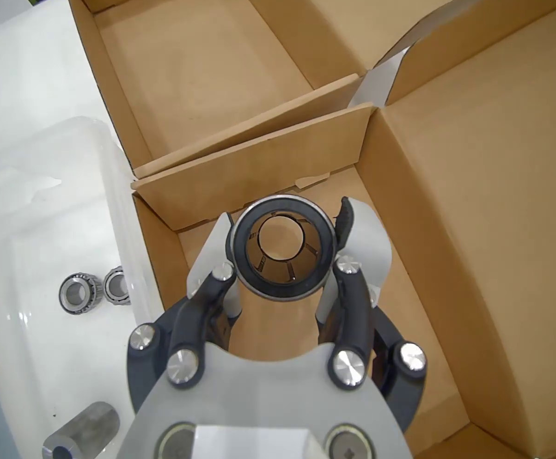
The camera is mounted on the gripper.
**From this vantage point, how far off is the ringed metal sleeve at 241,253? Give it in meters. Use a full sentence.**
The ringed metal sleeve at 241,253 has a depth from the camera of 0.108 meters.

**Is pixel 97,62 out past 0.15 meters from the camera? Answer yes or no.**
Yes

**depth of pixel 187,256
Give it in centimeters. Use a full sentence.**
The depth of pixel 187,256 is 21.6 centimeters.

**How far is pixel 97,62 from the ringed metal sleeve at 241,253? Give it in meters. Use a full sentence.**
From pixel 97,62 to the ringed metal sleeve at 241,253 it is 0.256 meters.

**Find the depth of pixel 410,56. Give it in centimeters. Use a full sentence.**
From the viewpoint of this photo, pixel 410,56 is 12.7 centimeters away.

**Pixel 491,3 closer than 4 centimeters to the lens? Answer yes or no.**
No

